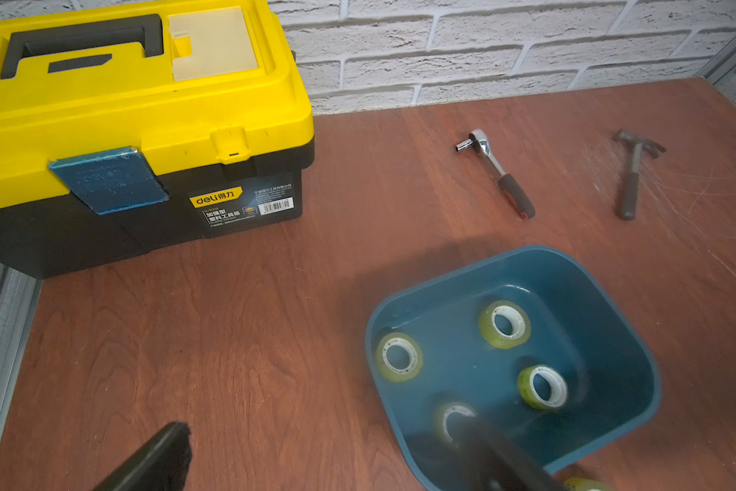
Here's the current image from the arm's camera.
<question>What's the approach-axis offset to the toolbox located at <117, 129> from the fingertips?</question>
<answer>~18.2 centimeters.</answer>
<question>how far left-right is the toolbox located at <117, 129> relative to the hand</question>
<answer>16.3 centimeters to the left.</answer>
